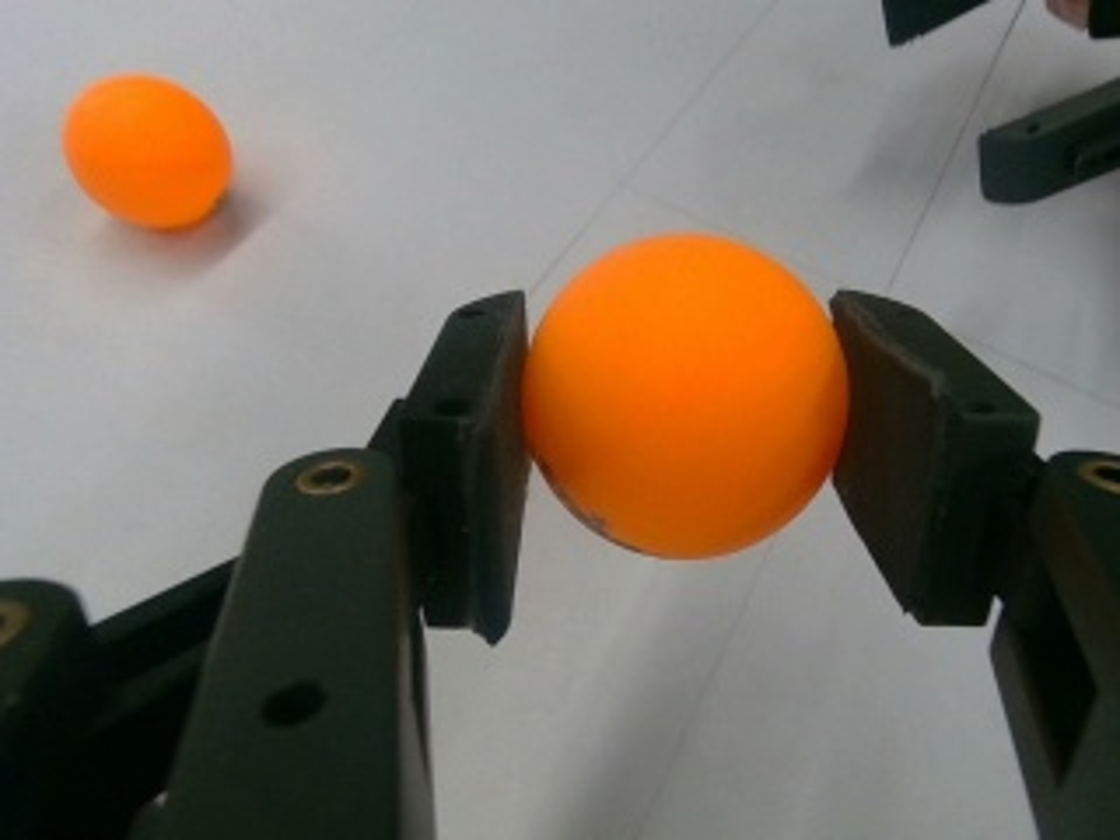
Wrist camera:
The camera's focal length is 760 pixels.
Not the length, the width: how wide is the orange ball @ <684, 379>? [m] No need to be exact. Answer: 0.04 meters
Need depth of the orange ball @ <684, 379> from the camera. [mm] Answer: 95 millimeters
